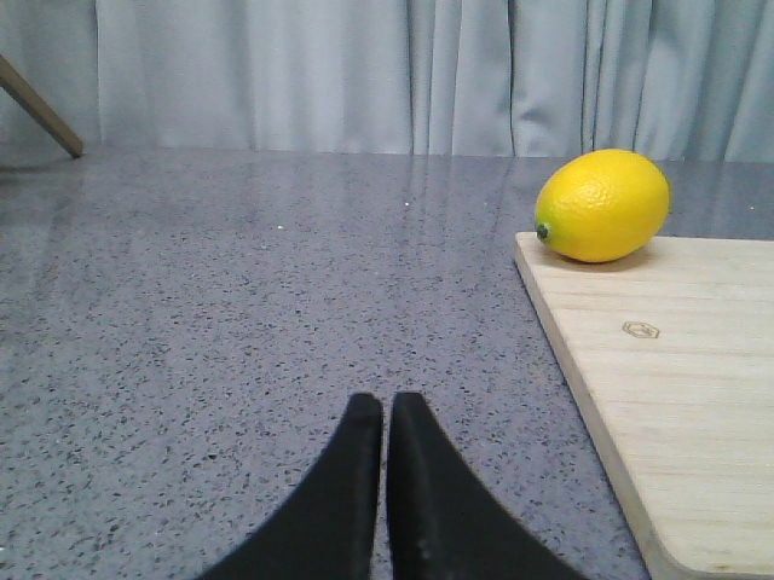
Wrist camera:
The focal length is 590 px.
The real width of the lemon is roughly 7.7 cm.
